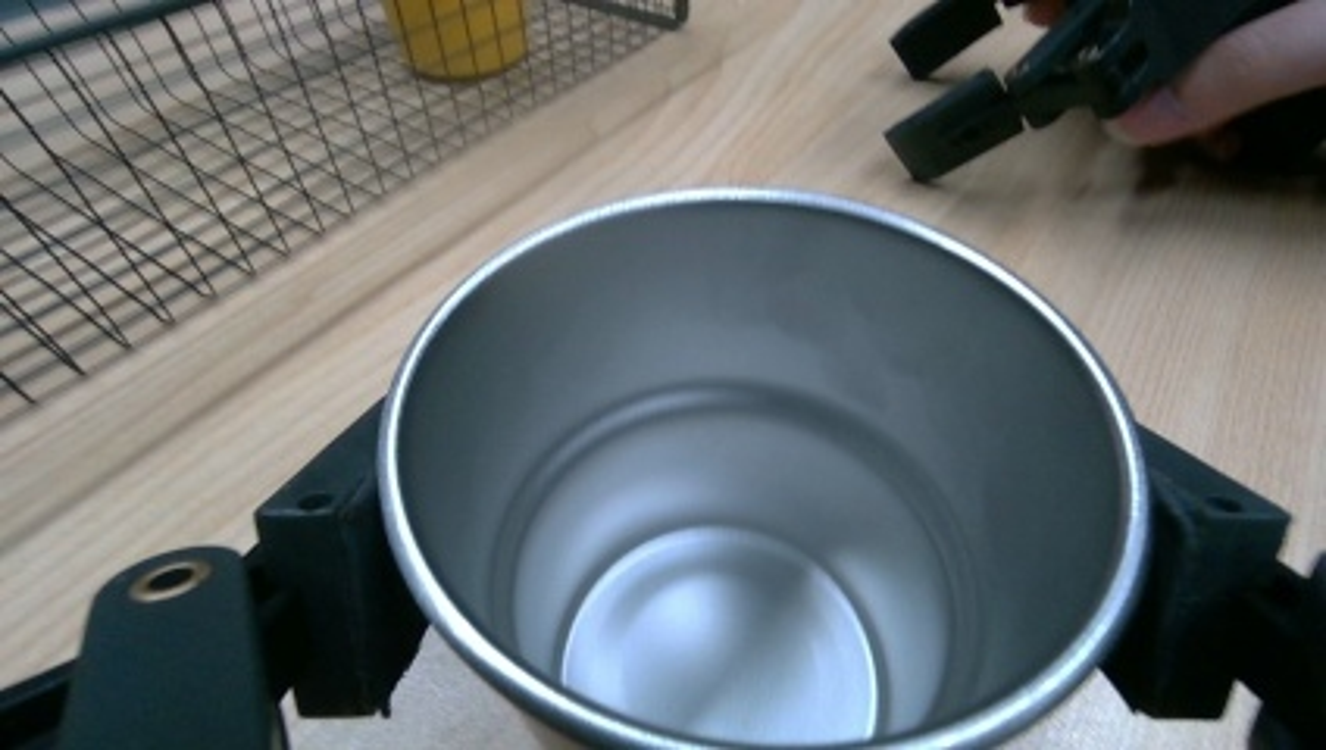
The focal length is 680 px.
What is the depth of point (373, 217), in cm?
24.0
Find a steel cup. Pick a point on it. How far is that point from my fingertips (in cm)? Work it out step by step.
Where the fingertips would meet: pixel (724, 414), depth ≈ 11.2 cm
Steel cup: pixel (761, 470), depth ≈ 11.2 cm
Forward = object depth − fingertip depth = 11.2 − 11.2 = 0.0 cm
Right of the fingertips ≈ 0.6 cm
Down from the fingertips ≈ 0.9 cm
Total distance = √(forward² + right² + down²) = √(0.0² + 0.6² + 0.9²) = 1.1 cm
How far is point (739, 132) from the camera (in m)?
0.275
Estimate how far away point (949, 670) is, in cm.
8.6
